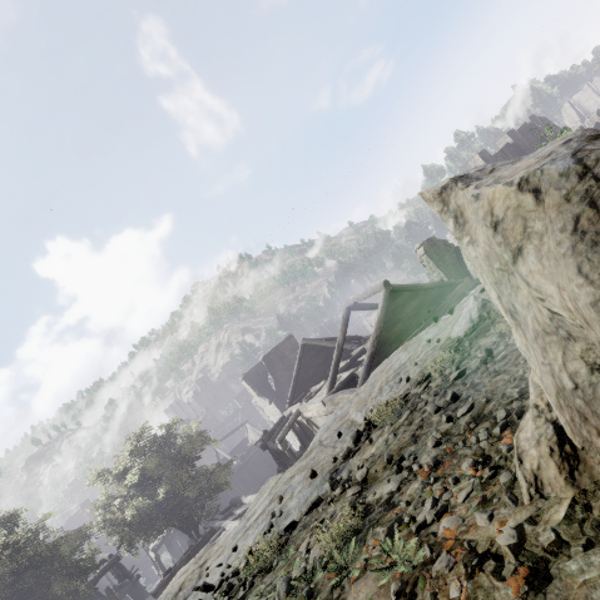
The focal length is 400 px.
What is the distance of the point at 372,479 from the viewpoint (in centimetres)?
331

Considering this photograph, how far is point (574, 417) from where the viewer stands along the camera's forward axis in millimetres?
1333

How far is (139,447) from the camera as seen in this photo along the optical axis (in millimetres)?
28516

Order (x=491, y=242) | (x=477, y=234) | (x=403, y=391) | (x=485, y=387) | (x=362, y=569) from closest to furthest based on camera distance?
(x=491, y=242), (x=477, y=234), (x=362, y=569), (x=485, y=387), (x=403, y=391)

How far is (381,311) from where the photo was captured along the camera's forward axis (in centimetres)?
1852

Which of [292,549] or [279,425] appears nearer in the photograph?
[292,549]

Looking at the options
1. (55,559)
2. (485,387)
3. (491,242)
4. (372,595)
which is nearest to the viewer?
(491,242)

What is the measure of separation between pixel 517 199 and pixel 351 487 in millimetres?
3097

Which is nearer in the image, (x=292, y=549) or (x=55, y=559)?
(x=292, y=549)

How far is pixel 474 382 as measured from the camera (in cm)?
346

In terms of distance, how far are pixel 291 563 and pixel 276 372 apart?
37044 mm

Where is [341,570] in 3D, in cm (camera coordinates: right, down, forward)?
(25, 165, 246)

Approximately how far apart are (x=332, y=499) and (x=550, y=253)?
10.6 feet

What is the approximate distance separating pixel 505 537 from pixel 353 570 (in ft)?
3.29

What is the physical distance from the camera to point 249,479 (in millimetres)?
45072

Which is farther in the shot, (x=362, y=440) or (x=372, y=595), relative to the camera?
(x=362, y=440)

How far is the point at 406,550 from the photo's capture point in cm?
212

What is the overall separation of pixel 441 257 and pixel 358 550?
79.7 ft

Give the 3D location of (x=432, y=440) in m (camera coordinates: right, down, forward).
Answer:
(0.98, 1.04, 2.96)

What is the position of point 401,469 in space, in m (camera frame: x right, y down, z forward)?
(0.75, 1.25, 2.97)

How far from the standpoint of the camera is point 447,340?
5282mm

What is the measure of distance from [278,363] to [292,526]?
36.7m

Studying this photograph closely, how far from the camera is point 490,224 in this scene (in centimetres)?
120
